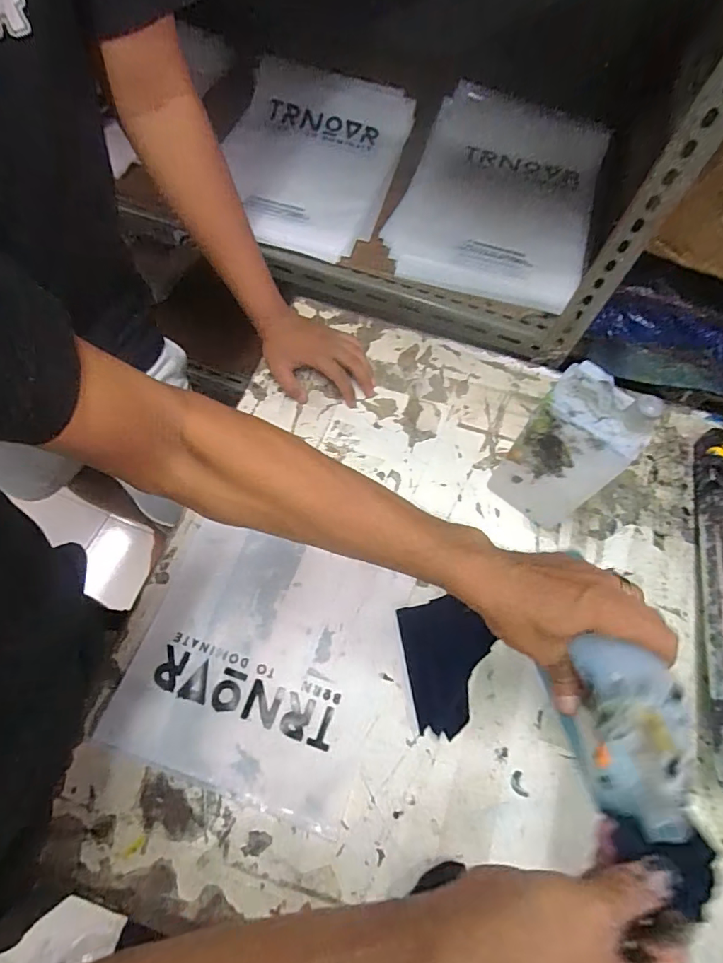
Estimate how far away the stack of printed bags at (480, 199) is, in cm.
74.9
